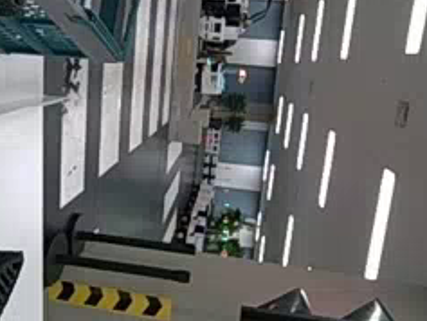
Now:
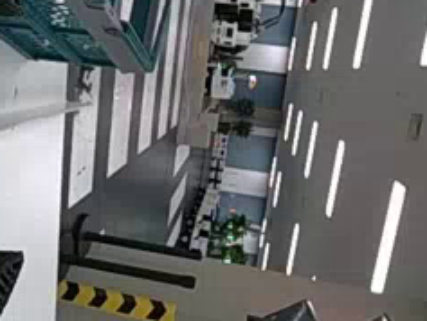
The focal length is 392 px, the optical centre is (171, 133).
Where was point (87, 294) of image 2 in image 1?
[82, 293]
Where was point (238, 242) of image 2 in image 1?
[234, 236]
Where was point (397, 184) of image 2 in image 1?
[387, 172]
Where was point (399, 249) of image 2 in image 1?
[391, 236]
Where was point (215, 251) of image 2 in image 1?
[211, 246]
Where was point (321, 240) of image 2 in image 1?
[315, 231]
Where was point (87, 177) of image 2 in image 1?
[78, 177]
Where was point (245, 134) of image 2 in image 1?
[237, 129]
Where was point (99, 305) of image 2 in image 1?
[95, 304]
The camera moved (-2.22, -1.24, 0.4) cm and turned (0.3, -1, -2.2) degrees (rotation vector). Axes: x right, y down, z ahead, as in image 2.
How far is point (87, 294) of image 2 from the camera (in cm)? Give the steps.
Same point in image 1: (82, 293)
Lens distortion: small
With the camera's turn undone = (82, 293) rotated by (-0.3, 1, 2.2) degrees = (83, 291)
Disparity in x = 83 - 87 = -4 px, too small to triangulate
Estimated depth: about 247.2 cm
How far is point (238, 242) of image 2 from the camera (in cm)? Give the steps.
Same point in image 1: (234, 236)
Lens distortion: small
With the camera's turn undone = (234, 236) rotated by (-0.3, 1, 2.2) degrees = (237, 241)
Disparity in x = 237 - 238 = -1 px, too small to triangulate
Estimated depth: about 1065.4 cm
